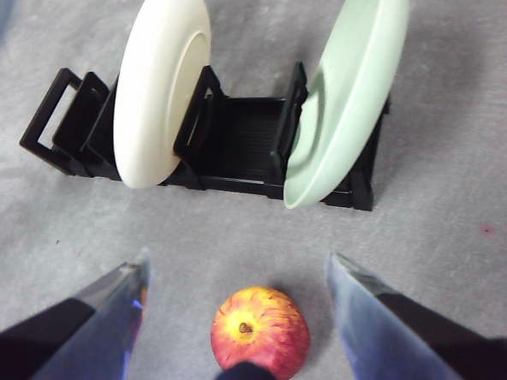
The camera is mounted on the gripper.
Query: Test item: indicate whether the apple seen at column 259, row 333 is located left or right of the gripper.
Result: right
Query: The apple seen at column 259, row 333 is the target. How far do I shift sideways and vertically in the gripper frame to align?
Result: 0.014 m right, then 0.121 m down
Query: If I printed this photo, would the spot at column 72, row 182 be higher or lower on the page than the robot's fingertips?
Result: higher
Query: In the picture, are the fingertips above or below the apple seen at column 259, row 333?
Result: above
